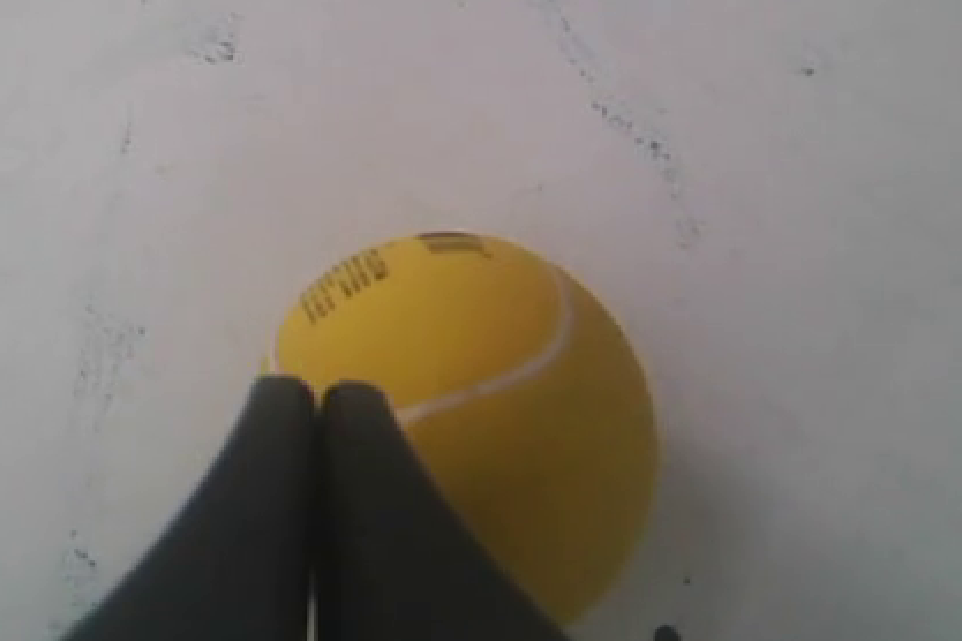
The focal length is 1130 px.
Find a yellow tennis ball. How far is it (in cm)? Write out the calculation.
Location: (513, 386)
Edges: (347, 260), (645, 519)
Span in pixels = √((645 − 347)² + (519 − 260)²) = 395 px
Actual span ≈ 5.2 cm
Depth = focal length × actual span / span in pixels = 1130 × 5.2 / 395 = 14.9 cm
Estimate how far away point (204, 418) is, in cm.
20.4
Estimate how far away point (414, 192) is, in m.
0.209
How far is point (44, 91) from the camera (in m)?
0.224
